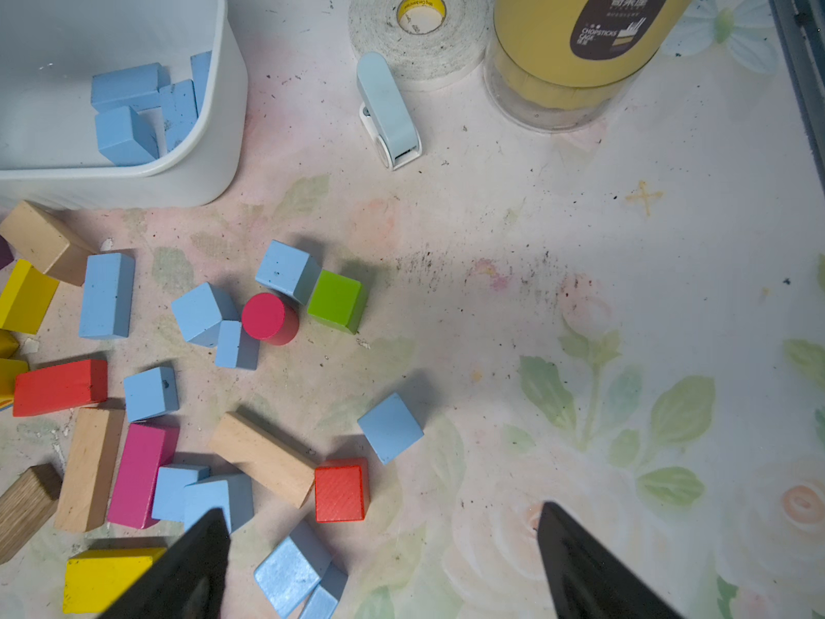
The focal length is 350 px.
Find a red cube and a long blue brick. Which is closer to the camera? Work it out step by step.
Red cube: pixel (341, 475), depth ≈ 21.0 cm
Long blue brick: pixel (107, 297), depth ≈ 26.4 cm
Depths: 21.0 < 26.4
Closer: red cube
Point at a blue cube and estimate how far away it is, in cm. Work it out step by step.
Position in the image: (392, 430)
Endpoints: (369, 442), (411, 413)
Size in the image = √((411 - 369)² + (442 - 413)²) = 51 px
Physical size ≈ 3.0 cm
Depth = focal length × physical size / size in the image = 350 × 3.0 / 51 = 20.6 cm
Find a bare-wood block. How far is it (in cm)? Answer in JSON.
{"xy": [17, 514], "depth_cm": 24.0}
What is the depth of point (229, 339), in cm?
23.3
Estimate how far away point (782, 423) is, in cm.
22.2
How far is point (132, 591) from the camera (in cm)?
6.7
